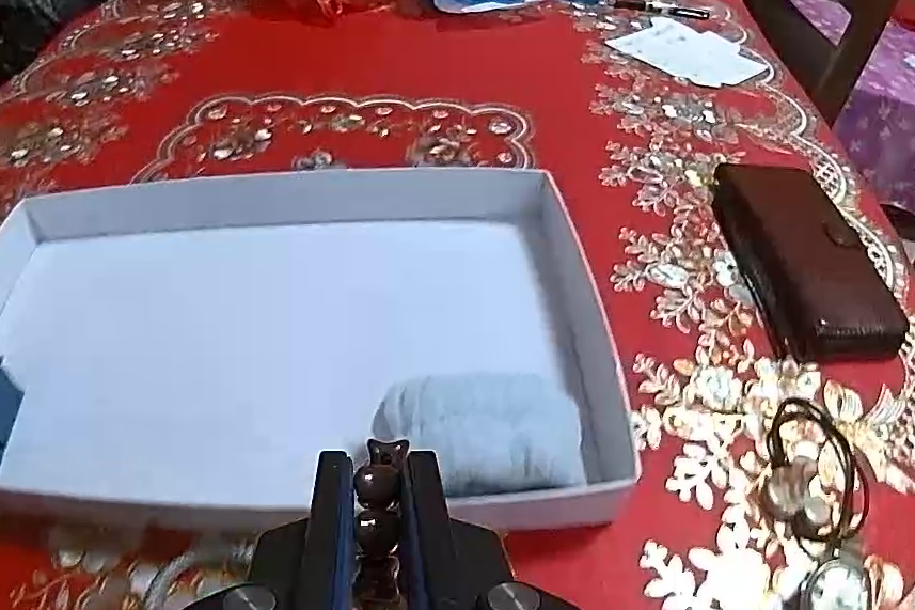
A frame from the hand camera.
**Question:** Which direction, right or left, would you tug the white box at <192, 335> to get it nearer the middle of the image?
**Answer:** right

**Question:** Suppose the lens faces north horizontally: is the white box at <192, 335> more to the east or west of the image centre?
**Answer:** west

